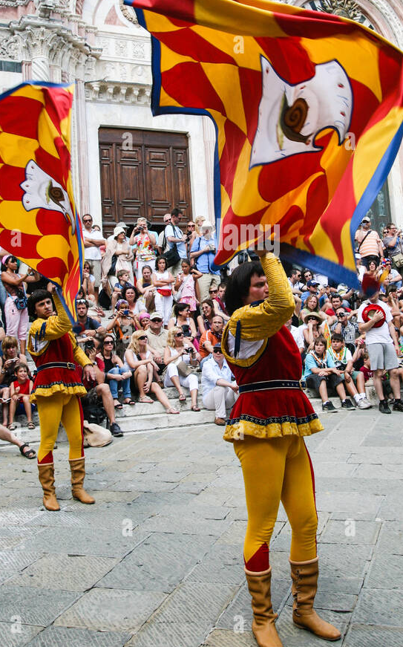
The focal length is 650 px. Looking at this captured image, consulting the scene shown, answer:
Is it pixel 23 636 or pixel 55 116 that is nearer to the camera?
pixel 23 636

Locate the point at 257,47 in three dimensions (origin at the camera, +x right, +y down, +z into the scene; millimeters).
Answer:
(285, -1397, 3190)

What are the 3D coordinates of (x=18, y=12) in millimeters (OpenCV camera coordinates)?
(-3853, -6524, 13441)

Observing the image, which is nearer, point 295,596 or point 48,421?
point 295,596

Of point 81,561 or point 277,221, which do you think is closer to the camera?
point 277,221

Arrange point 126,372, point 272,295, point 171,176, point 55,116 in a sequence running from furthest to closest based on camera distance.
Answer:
point 171,176, point 126,372, point 55,116, point 272,295

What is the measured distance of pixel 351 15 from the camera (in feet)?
58.1

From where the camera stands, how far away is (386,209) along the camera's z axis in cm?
1811

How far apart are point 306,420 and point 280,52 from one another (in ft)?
6.16

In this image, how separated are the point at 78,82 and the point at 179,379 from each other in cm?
836

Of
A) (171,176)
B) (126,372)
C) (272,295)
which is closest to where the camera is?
(272,295)

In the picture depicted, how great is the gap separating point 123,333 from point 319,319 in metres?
3.05

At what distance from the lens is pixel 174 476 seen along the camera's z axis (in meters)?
6.04

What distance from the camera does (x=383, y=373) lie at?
9009 mm

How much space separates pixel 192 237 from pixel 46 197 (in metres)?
7.34

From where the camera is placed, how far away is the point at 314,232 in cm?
327

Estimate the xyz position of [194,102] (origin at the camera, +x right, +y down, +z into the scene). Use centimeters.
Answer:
(-4, -111, 320)

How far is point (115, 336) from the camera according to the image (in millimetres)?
9721

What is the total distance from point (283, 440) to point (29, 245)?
3.06m

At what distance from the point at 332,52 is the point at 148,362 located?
6.37 metres

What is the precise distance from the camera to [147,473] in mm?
6274

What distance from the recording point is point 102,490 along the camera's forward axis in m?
5.78

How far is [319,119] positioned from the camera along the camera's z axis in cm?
331
